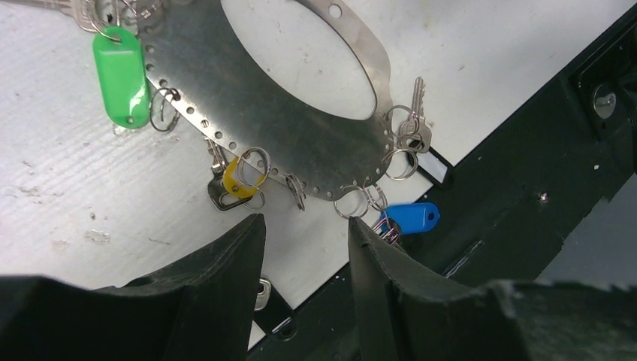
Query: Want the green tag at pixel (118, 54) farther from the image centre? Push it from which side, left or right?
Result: Right.
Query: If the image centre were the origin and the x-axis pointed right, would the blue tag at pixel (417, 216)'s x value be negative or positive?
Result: Positive.
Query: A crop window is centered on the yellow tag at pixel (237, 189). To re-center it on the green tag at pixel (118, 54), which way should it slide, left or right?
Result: Left.
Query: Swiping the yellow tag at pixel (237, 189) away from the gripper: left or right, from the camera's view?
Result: Left.
